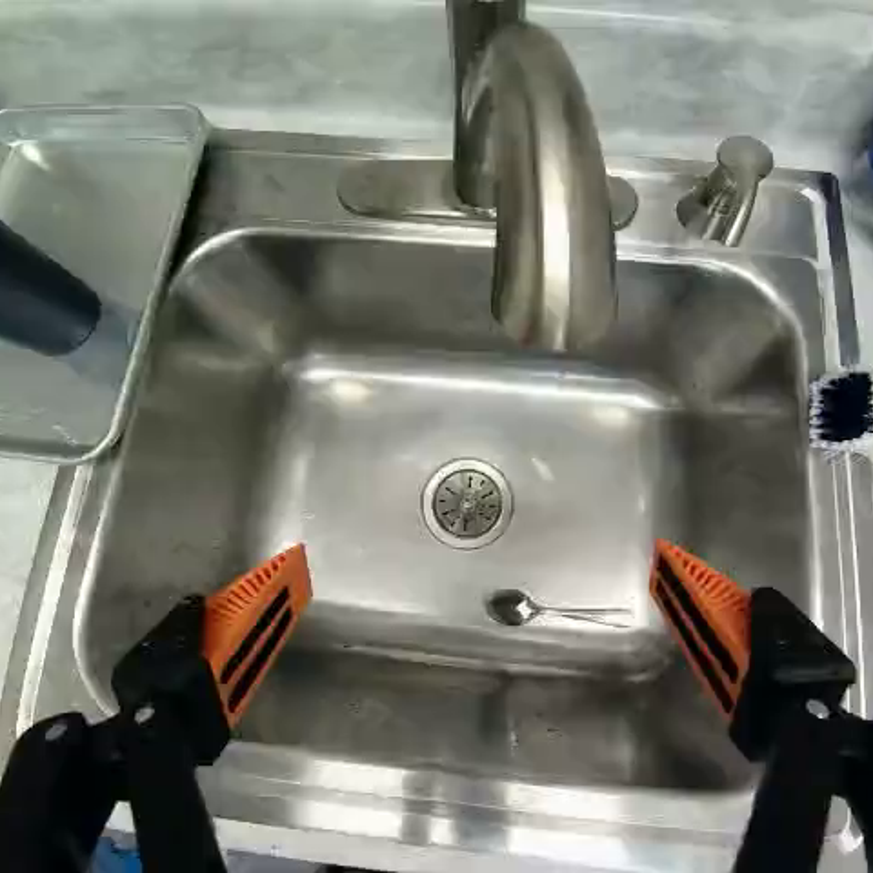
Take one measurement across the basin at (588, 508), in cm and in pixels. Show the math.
True span ~ 61.5 cm
Edges: (86, 465), (865, 533)
Apparent span = sqrt((865 - 86)**2 + (533 - 465)**2) = 782 px
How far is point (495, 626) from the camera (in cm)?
50.2
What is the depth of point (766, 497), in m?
0.369
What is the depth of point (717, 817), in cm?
27.8
